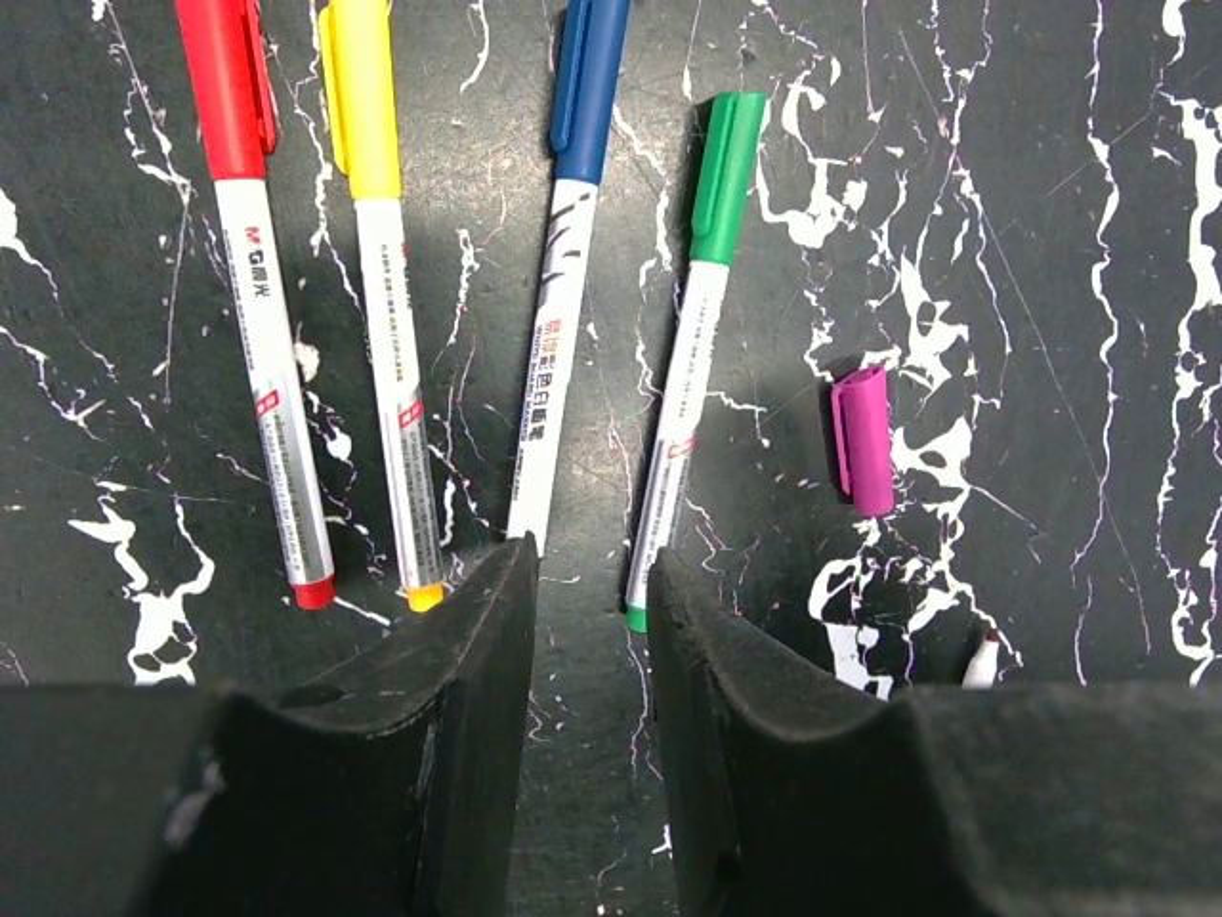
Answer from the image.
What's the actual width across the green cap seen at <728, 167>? Around 1.2 cm.
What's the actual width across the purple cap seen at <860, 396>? Around 1.4 cm.
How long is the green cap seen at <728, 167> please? Around 3.8 cm.
